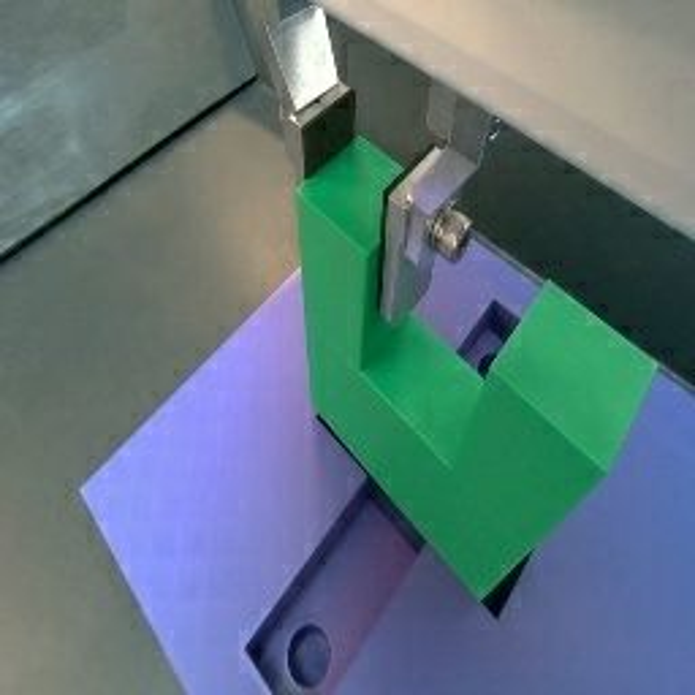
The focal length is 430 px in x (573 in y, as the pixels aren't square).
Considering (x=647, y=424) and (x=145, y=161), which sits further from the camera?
(x=145, y=161)

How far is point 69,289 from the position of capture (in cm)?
33.3

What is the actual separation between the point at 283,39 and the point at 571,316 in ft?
0.325

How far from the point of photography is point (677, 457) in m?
0.194

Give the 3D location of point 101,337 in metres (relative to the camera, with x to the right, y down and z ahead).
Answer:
(-0.175, -0.005, 0.310)

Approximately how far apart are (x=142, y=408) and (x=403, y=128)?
10.17 inches

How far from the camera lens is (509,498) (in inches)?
4.92

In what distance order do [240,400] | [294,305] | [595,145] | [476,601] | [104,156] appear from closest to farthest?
[595,145] < [476,601] < [240,400] < [294,305] < [104,156]

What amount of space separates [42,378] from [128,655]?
0.541ft

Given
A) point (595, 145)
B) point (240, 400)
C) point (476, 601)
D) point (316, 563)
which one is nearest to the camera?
point (595, 145)

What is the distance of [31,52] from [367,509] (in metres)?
0.404

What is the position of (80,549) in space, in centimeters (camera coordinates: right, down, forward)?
(-15.0, 8.8, 24.2)

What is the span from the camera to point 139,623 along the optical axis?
0.224m

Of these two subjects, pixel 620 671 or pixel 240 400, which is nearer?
pixel 620 671

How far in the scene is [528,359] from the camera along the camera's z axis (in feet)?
0.354

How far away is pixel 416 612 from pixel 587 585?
0.071m

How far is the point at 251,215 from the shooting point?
1.185 ft

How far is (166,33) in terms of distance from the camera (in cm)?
41.3

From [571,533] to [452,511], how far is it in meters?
0.067

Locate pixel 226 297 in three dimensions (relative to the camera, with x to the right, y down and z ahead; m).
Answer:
(-0.086, -0.028, 0.322)

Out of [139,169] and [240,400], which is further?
[139,169]

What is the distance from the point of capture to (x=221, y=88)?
17.17 inches

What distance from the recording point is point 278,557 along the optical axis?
18.3cm
